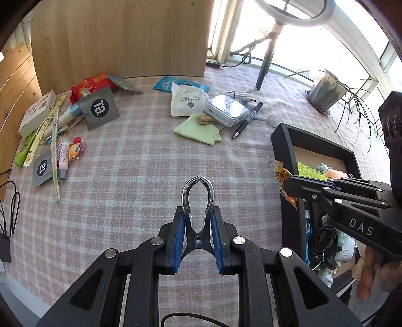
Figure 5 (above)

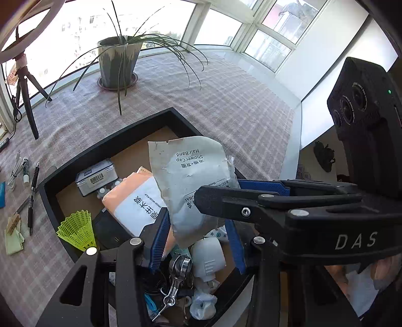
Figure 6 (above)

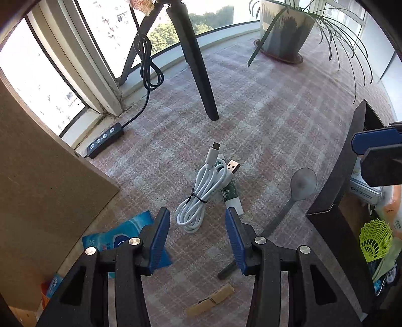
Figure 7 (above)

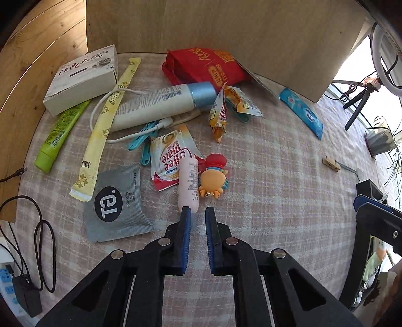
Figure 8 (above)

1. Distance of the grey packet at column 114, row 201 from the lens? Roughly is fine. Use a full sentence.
From where the picture was taken, the grey packet at column 114, row 201 is about 14 cm away.
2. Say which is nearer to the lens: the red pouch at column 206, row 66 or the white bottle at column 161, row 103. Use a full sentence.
Checking the red pouch at column 206, row 66 against the white bottle at column 161, row 103, the one with less depth is the white bottle.
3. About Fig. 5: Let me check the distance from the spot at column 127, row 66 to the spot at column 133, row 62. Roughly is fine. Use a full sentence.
The spot at column 127, row 66 and the spot at column 133, row 62 are 2 cm apart.
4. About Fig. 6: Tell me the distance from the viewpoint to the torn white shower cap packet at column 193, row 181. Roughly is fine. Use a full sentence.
Looking through the camera, the torn white shower cap packet at column 193, row 181 is about 12 cm away.
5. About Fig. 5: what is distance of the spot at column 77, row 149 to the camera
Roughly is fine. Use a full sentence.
From the look of it, the spot at column 77, row 149 is 23 cm from the camera.
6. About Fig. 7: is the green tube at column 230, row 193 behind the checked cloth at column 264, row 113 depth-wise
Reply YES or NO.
NO
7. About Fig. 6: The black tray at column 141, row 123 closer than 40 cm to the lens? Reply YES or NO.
YES
